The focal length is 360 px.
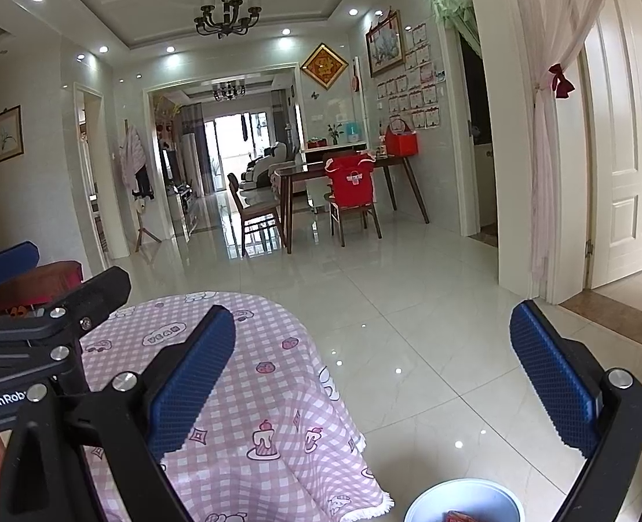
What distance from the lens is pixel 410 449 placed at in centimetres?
103.9

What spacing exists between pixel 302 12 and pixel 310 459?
14.944 ft

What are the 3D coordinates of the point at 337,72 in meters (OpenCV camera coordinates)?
(0.171, -2.569, 4.428)

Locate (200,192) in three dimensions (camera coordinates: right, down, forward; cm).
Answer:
(-186.3, -99.0, 520.7)

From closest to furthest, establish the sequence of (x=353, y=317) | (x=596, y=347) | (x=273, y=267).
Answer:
(x=596, y=347) → (x=353, y=317) → (x=273, y=267)

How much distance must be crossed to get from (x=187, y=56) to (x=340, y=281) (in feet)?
12.268

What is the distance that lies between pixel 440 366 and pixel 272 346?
108.3 cm

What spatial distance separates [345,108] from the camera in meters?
4.592

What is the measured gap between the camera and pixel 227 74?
420.3cm

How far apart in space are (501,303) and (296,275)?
150.4 centimetres

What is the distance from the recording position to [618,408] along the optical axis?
5.7 centimetres

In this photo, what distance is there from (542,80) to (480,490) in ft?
5.232

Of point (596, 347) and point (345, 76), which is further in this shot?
point (345, 76)

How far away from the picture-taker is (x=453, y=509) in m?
0.660

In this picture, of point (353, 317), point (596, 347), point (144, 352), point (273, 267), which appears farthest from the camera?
point (273, 267)

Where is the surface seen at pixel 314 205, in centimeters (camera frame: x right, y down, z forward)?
(-9.2, -73.6, 470.3)

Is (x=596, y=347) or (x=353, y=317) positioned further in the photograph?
(x=353, y=317)

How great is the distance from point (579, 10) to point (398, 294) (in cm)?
180.6

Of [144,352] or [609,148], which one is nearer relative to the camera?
[144,352]

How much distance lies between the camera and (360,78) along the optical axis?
13.697ft

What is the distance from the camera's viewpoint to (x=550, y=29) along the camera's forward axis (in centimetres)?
107.5

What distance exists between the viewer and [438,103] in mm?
2698

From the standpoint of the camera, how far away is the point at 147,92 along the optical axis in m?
4.018
